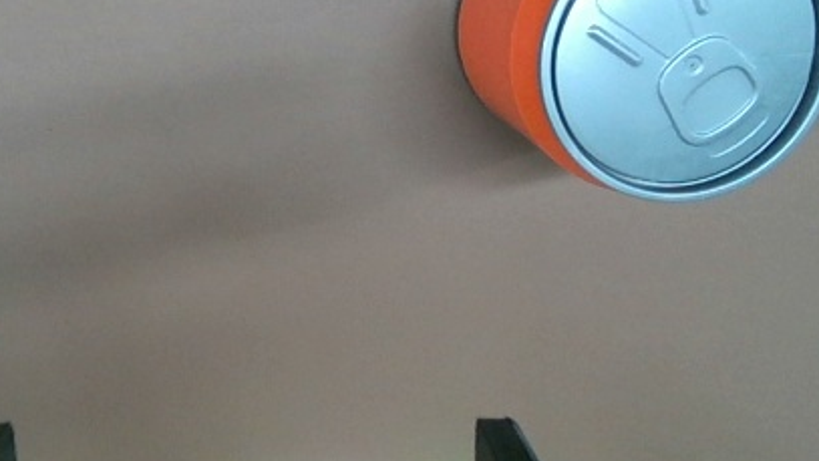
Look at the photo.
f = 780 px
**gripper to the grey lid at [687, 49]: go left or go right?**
Right

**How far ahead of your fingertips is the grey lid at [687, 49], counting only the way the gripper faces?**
27.2 cm

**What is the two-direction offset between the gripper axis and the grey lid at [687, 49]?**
Right by 22.7 cm / up by 8.3 cm

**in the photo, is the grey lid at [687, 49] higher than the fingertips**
Yes

